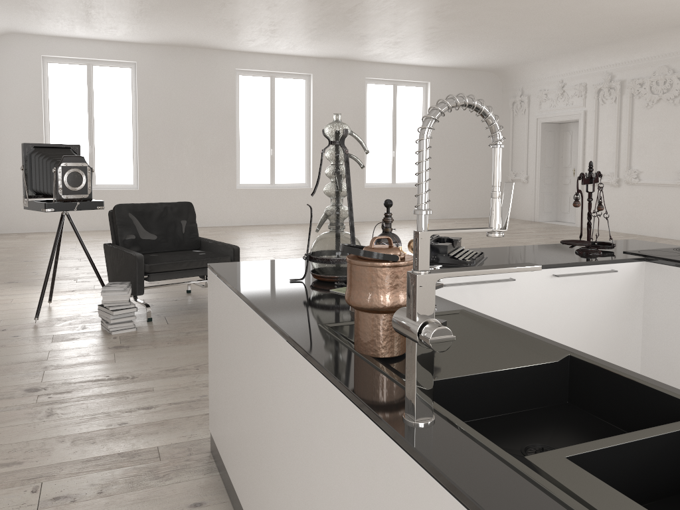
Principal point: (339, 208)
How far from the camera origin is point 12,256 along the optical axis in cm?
849

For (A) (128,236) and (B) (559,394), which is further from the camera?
(A) (128,236)

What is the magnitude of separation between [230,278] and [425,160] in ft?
4.92

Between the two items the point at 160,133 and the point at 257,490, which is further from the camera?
the point at 160,133

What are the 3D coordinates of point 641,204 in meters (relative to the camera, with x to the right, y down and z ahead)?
(5.99, -0.08, 11.68)

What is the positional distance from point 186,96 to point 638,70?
9227 mm

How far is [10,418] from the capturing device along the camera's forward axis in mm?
3095

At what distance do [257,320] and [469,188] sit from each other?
14.0 m

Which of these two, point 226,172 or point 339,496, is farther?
point 226,172

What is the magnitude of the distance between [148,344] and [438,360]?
3.48 meters

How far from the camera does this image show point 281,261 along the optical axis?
275 cm

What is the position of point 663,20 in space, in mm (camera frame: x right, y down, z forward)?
(5437, -3160, 9879)

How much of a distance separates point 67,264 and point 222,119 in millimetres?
5723

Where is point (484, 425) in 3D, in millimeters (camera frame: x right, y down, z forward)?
(316, 477, 1283)

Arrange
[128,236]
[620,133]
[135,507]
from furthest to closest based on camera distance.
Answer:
[620,133] → [128,236] → [135,507]

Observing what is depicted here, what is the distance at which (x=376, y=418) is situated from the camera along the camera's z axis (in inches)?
42.0

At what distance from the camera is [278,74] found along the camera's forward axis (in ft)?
43.8

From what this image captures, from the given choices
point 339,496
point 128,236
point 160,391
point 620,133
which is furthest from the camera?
point 620,133

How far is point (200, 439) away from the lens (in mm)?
2869

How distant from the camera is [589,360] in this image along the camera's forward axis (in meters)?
1.35

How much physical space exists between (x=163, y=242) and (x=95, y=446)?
10.1 ft

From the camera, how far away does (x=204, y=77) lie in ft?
41.3

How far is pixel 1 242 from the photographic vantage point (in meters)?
10.1
